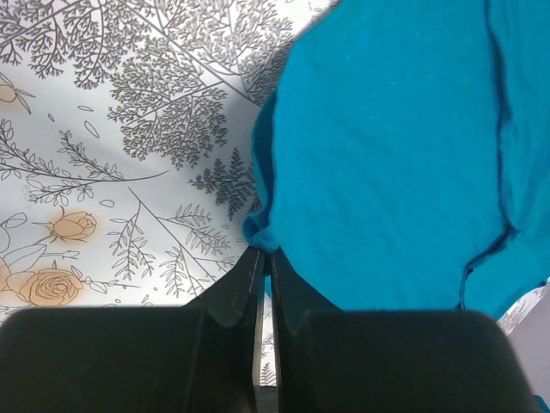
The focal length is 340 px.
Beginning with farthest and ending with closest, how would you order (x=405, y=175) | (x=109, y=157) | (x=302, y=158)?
(x=405, y=175)
(x=302, y=158)
(x=109, y=157)

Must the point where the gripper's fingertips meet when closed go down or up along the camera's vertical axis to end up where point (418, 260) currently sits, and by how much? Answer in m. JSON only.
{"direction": "down", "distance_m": 0.035}

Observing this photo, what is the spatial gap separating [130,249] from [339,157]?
0.479 feet

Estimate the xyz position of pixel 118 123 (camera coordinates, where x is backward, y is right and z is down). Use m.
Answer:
(-0.158, -0.071, -0.041)

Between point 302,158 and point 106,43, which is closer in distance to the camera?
point 106,43

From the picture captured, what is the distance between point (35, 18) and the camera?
12.8 centimetres

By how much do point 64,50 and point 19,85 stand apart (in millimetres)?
23

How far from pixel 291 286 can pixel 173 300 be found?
153 millimetres

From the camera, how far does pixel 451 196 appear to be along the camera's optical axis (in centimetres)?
32.6

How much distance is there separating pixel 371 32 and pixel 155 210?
0.533 ft

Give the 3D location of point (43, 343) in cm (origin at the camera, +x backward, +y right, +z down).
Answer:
(-3.1, -2.1, 1.3)

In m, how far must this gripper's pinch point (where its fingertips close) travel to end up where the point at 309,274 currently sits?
0.12

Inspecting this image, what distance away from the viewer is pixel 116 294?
0.20 metres

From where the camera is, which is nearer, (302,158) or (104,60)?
(104,60)

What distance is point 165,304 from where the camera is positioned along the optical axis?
222mm

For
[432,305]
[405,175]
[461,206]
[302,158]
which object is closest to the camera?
[302,158]

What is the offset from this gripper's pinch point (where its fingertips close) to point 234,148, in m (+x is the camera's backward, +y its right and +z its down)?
(-0.043, -0.018, -0.053)

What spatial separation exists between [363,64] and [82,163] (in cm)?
16.8

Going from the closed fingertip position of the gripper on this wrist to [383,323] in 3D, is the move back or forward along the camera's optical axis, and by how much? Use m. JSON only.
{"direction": "back", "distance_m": 0.117}

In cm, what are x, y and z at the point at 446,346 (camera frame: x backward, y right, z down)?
(-3.1, 1.7, 1.3)

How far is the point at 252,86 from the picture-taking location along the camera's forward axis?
0.18 m

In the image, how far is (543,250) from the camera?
492 mm

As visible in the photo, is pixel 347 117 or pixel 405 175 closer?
pixel 347 117

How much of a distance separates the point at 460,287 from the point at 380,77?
0.34 metres

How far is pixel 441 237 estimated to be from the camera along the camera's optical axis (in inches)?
13.92

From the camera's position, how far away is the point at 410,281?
1.200 ft

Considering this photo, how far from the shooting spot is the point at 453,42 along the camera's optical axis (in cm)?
23.4
